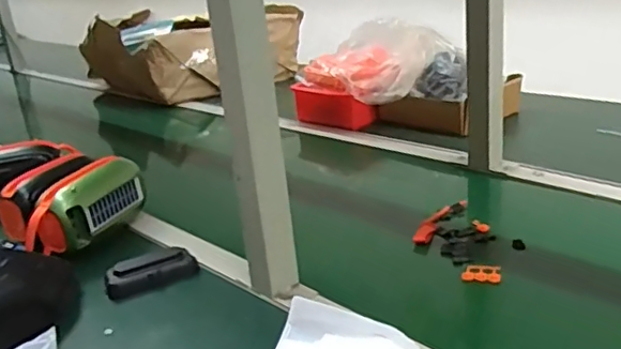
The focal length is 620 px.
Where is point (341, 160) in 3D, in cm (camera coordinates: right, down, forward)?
(6.8, -3.2, 138.1)

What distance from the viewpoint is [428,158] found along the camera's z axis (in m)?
1.07

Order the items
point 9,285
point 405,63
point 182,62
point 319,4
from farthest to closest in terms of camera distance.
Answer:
point 319,4 → point 182,62 → point 405,63 → point 9,285

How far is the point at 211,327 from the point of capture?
671 millimetres

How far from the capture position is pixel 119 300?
0.74 m

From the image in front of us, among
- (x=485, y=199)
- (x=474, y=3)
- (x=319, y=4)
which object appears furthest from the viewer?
(x=319, y=4)

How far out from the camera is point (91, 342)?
661 millimetres

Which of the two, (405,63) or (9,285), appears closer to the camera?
(9,285)

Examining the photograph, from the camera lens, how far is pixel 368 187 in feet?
4.11

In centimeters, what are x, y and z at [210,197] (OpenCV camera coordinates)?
(-29.4, 6.8, 182.4)

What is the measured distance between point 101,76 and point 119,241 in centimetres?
120.3

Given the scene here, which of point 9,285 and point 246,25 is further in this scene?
point 9,285

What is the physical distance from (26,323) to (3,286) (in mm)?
47

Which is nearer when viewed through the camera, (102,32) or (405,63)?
(405,63)

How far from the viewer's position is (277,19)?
1.79 m

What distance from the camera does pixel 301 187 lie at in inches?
50.07

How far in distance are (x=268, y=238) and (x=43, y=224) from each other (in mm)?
345

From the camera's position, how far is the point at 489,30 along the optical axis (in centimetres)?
90.9

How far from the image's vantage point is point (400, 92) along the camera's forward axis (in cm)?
119.2

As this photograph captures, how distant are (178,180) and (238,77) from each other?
122.1 cm

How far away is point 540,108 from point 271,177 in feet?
2.58

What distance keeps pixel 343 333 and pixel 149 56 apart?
1242mm

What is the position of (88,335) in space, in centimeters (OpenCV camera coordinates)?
(-24.1, 17.5, 67.4)
